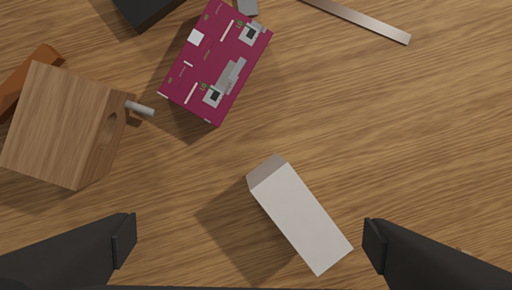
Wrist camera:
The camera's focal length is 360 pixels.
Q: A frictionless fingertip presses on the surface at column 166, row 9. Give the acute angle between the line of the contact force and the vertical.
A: 89 degrees
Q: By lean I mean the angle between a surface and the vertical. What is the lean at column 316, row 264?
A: 90 degrees
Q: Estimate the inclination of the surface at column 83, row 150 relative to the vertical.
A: 90 degrees
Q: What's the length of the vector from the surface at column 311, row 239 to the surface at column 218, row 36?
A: 227 mm
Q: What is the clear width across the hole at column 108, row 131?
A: 41 mm
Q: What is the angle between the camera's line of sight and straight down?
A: 7 degrees
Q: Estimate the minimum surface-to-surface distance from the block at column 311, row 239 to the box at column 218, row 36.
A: 66 mm
